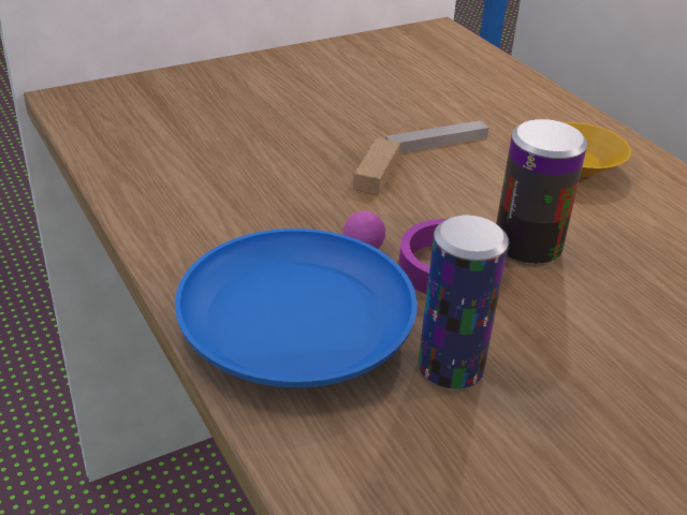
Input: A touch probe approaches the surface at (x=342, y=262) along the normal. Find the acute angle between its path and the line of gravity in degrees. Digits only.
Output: 30
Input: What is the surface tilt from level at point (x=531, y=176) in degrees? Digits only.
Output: 90
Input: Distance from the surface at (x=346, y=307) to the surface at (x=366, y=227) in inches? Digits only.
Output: 3.4
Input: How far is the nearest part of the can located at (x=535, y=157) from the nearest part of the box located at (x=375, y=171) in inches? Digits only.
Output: 5.1
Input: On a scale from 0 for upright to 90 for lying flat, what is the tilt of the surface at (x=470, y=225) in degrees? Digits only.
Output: 90
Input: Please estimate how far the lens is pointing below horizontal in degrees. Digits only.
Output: 36
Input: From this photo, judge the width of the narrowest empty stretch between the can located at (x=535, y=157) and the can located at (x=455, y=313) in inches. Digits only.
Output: 5.4
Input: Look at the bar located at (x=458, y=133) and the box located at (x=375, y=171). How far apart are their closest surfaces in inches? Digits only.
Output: 0.2
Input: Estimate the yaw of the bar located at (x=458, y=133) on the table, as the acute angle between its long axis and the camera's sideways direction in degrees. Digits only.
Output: 22
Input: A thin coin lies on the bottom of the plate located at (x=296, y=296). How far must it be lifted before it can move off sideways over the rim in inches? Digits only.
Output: 0.8
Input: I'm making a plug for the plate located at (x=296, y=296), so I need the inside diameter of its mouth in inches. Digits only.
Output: 7.5
